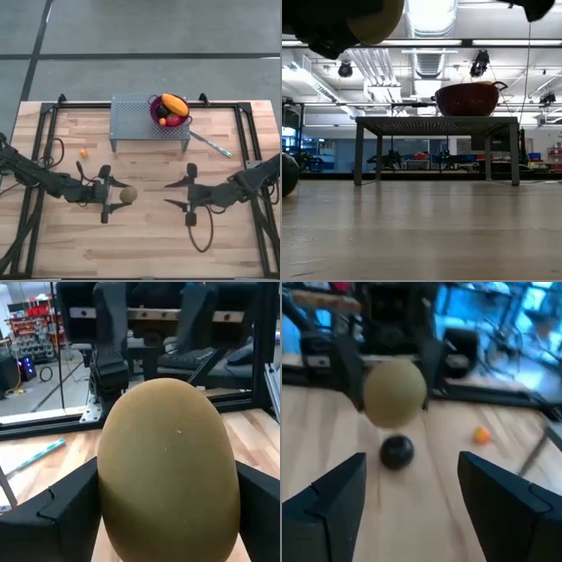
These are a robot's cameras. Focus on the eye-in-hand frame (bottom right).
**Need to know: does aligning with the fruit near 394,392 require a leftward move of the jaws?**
Yes

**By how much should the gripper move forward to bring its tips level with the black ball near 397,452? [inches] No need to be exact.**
Roughly 11 inches

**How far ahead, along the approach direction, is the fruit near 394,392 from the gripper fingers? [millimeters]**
Roughly 88 millimeters

